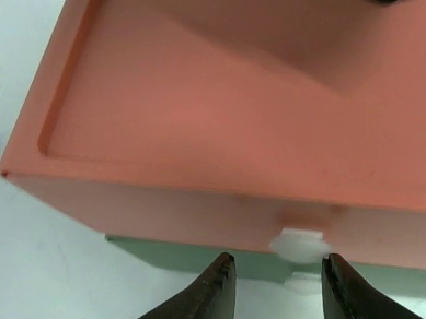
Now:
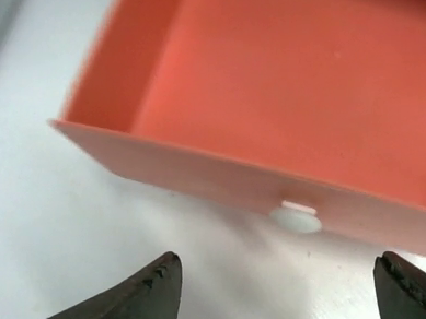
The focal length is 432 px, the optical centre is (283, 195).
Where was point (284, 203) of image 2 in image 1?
moved
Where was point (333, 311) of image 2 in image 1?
out of view
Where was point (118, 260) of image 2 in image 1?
out of view
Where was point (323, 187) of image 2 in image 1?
moved
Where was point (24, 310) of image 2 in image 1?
out of view
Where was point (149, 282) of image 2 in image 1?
on the gripper
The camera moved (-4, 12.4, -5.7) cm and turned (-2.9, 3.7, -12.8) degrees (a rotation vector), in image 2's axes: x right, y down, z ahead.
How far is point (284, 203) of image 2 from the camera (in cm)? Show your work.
Same point in image 1: it moved, so can't triangulate
Depth by eye ≈ 17.3 cm
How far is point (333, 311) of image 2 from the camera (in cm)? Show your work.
Same point in image 1: out of view, so can't triangulate
Depth by eye ≈ 26.4 cm
